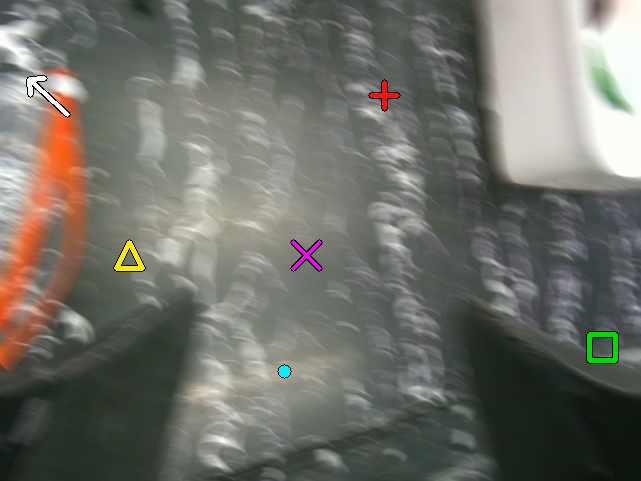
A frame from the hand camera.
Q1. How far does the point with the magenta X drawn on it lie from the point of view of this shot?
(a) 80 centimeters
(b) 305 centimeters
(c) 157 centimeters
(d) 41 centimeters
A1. (d) 41 centimeters

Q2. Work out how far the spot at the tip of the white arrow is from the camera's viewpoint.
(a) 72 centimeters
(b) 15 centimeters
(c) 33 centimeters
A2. (c) 33 centimeters

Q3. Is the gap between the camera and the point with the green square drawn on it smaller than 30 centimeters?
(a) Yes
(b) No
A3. (b) No

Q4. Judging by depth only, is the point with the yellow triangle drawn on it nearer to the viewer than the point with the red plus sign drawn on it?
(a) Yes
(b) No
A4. (a) Yes

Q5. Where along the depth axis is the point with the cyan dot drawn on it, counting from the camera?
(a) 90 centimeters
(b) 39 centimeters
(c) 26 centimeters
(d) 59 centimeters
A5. (b) 39 centimeters

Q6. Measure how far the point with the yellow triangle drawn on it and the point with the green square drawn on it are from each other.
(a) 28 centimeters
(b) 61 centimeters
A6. (b) 61 centimeters

